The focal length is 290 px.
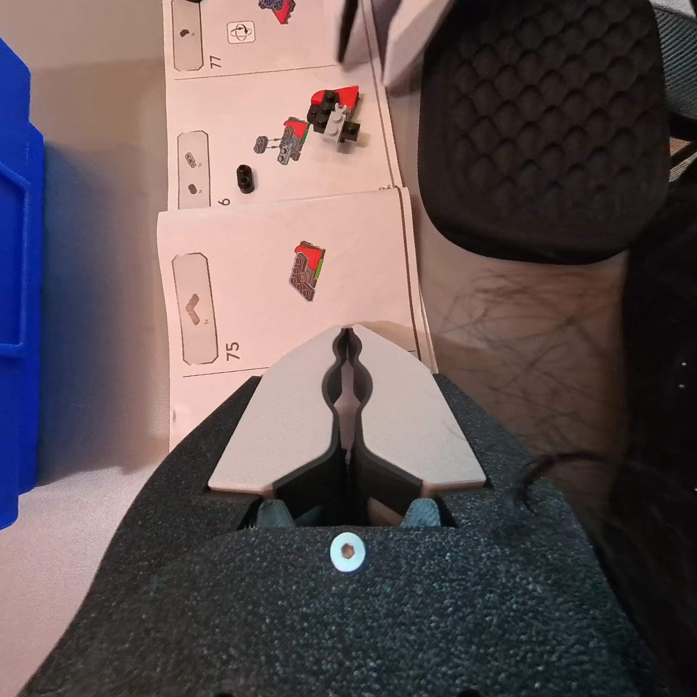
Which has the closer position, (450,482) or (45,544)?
(450,482)

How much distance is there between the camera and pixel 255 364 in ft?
0.474

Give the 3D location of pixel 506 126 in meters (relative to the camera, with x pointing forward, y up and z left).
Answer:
(0.149, 0.113, -0.081)

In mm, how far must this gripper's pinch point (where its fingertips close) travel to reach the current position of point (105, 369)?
122

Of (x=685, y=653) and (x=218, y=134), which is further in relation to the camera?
(x=218, y=134)

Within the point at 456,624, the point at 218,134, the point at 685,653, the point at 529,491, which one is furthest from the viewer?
the point at 218,134

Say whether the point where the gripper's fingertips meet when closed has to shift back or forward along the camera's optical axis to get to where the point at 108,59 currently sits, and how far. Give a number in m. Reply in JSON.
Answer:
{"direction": "forward", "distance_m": 0.029}

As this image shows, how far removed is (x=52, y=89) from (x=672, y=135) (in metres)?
0.433

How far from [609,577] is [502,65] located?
256 millimetres

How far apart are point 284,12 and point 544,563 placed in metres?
0.285

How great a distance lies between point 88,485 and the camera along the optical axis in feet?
0.445

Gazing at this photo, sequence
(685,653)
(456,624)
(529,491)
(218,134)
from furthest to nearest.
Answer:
(218,134) > (685,653) > (529,491) > (456,624)

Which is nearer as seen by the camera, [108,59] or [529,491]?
[529,491]

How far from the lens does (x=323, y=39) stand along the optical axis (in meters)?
0.176

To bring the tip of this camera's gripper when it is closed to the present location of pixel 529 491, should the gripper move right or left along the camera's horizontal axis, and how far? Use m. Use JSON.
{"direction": "right", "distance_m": 0.039}

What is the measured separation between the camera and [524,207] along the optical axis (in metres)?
0.143

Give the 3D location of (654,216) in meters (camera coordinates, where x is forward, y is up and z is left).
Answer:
(0.143, 0.065, -0.150)

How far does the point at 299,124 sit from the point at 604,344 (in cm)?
20.4

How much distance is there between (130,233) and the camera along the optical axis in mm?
156

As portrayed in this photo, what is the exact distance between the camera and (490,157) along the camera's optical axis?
14.6 cm

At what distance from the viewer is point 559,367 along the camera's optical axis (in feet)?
0.485

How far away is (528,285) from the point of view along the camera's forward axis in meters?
0.154

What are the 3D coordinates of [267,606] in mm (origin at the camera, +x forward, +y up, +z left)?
(44, -39, 12)

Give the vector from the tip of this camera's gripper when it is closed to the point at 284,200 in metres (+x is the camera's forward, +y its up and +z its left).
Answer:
(0.013, 0.071, 0.034)

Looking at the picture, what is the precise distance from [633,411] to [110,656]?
203 mm

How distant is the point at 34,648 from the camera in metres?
0.124

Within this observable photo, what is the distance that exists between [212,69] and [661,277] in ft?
0.894
